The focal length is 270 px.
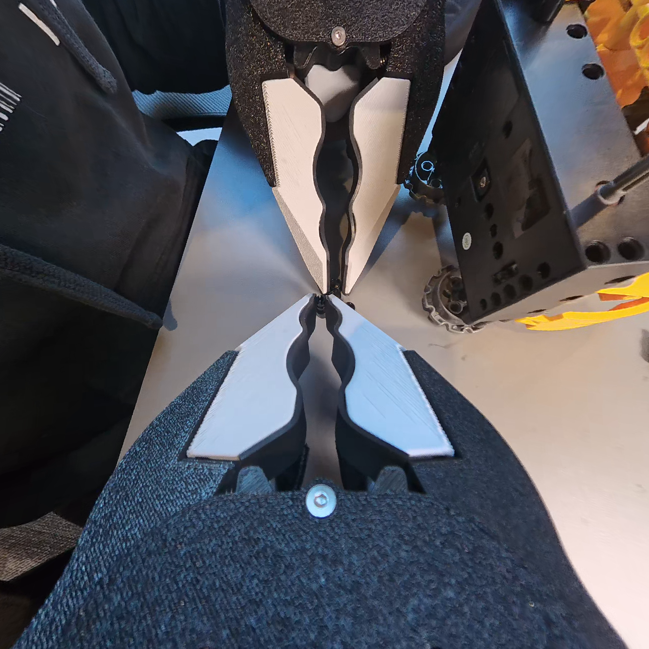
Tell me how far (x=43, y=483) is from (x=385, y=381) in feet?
0.72

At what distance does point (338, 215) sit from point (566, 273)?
0.476 ft

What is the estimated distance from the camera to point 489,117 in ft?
0.32

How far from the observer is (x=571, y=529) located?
125 millimetres

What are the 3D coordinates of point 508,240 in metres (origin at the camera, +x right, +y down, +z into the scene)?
(0.062, -0.028, 0.093)

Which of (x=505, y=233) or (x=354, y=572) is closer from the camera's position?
(x=354, y=572)

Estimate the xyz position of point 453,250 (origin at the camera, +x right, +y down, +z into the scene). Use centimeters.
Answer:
(8.2, -4.7, 17.4)

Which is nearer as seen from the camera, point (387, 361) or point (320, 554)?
point (320, 554)

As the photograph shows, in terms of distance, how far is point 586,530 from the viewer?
12.5 cm

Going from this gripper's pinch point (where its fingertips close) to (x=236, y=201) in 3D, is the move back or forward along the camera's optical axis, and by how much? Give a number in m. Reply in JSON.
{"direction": "forward", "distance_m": 0.049}

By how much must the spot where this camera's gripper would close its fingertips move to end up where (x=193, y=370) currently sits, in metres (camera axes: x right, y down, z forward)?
(-0.080, 0.043, 0.013)

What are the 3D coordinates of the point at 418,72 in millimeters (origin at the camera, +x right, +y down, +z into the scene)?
(41, -109, 118)

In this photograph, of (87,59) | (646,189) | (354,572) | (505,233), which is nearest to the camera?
(354,572)

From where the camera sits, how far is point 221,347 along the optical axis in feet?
0.55

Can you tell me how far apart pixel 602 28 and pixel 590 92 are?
40 millimetres

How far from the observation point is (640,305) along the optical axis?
0.375 ft

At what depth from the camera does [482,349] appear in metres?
0.15

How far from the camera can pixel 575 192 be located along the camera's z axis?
71 millimetres

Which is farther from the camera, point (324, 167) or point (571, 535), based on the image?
point (324, 167)

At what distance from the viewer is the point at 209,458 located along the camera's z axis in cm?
6.3

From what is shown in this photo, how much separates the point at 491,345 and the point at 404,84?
0.14 meters

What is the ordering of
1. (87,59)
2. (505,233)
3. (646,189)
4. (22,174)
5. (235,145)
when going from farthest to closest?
(235,145) → (87,59) → (22,174) → (505,233) → (646,189)

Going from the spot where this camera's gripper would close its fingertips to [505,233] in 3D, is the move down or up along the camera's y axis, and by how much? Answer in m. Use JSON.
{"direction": "up", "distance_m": 0.017}

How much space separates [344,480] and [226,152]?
9.76 inches

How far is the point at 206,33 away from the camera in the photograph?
0.672ft

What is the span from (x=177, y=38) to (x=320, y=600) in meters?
0.33

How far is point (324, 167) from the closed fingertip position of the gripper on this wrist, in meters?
0.12
